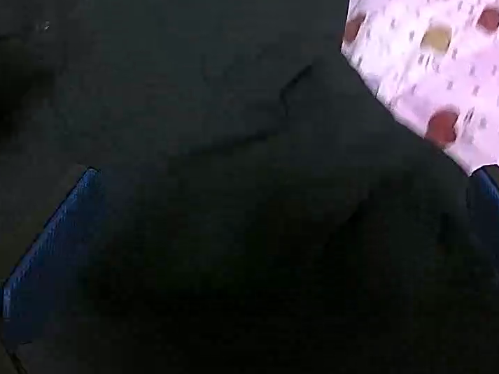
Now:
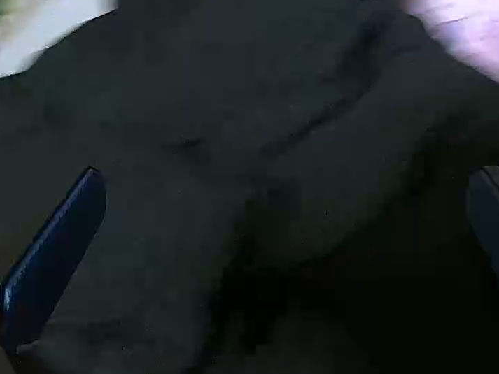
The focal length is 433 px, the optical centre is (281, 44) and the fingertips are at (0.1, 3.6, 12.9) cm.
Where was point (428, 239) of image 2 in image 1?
[360, 276]
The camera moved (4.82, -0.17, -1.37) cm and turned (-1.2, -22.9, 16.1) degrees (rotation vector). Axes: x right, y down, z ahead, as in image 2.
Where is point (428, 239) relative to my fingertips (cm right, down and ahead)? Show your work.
Match in image 1: (360, 276)
Lens distortion: large, but it has little effect on this depth
With the camera's turn undone = (360, 276) rotated by (1.2, 22.9, -16.1) degrees = (639, 248)
Shift in x = 639 − 428 = 211 px
Pixels from centre = 639 − 281 = 358 px
Depth = (focal length × move right − pixels from centre × move ahead) ÷ shift = (433 × 4.82 − 358 × (-1.37)) ÷ 211 = (2087.06 − (-490.46)) ÷ 211 = 2577.52 ÷ 211 = 12.2 cm
Right of the camera ≈ 4.7 cm
Down from the camera ≈ 6.2 cm
Offset = (right, down, depth) − fingertips = (4.7, 6.2, 12.2) − (0.1, 3.6, 12.9) = (4.6, 2.6, -0.7) cm
Is that point where the fingertips would close? no
